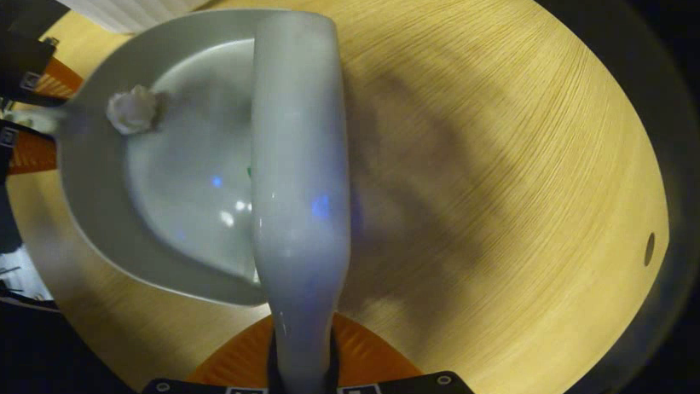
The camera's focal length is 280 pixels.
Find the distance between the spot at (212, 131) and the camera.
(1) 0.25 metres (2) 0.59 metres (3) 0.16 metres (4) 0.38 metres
3
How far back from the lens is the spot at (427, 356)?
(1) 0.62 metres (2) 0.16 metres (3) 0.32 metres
2
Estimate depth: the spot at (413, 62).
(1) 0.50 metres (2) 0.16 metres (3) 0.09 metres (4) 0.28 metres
2
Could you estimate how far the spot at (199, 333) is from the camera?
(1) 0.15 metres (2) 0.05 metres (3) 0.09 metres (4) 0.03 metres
1
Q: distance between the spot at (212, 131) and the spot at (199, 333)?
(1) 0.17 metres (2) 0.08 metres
1
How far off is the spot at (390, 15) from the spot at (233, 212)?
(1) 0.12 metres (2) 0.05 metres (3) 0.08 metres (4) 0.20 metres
4
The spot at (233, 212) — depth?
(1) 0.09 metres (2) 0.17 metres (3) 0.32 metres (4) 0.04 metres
2
